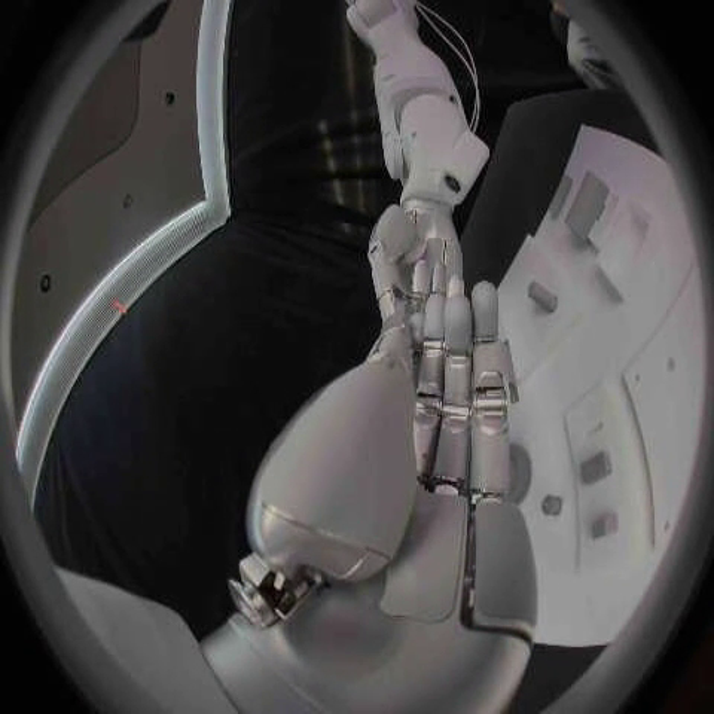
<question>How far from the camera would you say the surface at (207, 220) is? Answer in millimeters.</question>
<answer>Somewhere near 1292 mm.</answer>
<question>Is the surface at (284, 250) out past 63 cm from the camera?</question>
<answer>Yes</answer>
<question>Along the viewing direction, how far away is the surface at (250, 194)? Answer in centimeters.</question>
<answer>It's roughly 138.2 cm from the lens.</answer>
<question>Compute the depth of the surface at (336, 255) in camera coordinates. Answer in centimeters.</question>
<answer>139.8 cm.</answer>
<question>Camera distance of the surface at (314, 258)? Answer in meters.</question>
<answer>1.339 m or so.</answer>
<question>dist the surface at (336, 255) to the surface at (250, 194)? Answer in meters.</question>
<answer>Looks like 0.944 m.</answer>
